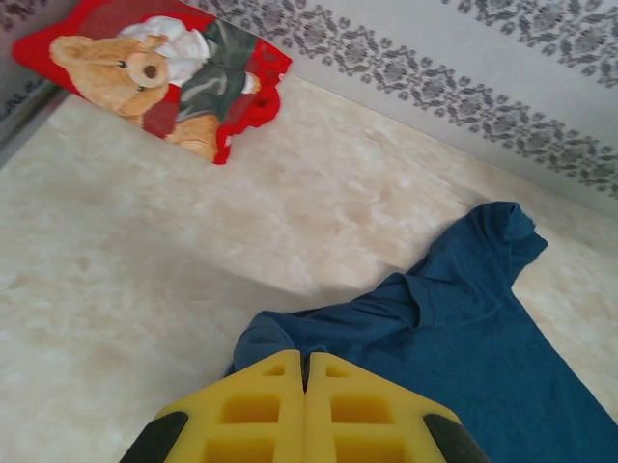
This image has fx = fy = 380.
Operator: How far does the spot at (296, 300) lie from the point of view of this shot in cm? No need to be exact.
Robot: 38 centimeters
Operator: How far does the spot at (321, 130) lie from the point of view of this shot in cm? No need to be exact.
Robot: 51 centimeters
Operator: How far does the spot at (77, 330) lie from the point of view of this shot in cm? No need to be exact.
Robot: 30 centimeters
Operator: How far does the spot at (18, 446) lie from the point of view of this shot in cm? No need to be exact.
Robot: 26 centimeters
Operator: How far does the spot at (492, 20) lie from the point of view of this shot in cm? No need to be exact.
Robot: 44 centimeters
